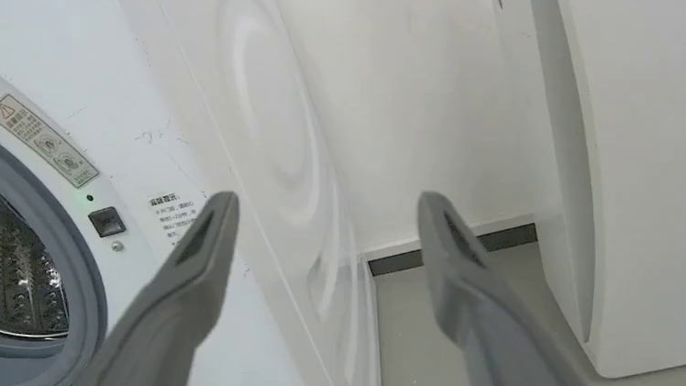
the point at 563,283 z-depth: 64 centimetres
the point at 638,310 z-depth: 54 centimetres
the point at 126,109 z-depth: 28 centimetres
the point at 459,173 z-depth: 85 centimetres
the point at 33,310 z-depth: 55 centimetres
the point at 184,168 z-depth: 29 centimetres
